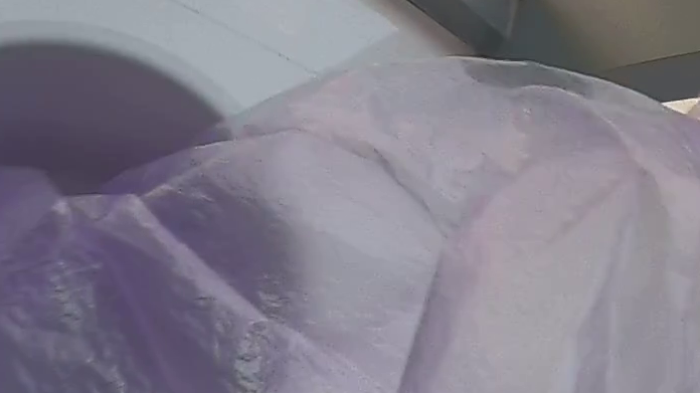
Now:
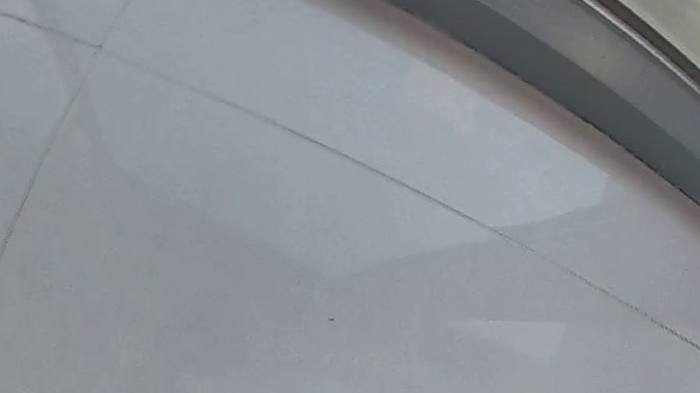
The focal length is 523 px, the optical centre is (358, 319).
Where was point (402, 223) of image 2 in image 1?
[102, 2]
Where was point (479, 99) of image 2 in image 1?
out of view
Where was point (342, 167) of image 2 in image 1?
out of view
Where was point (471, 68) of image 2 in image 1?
out of view
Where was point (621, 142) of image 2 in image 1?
out of view
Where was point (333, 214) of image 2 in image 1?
out of view
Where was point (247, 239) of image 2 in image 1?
out of view
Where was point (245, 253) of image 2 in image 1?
out of view
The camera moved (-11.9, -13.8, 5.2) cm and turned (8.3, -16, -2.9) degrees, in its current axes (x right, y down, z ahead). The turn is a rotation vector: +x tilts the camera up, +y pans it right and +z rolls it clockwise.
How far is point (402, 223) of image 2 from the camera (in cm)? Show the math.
In image 1: (102, 2)
Lens distortion: too large to triangulate
Depth by eye ≈ 38.7 cm
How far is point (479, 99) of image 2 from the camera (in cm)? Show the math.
In image 1: out of view, so can't triangulate
Depth by eye ≈ 40.4 cm
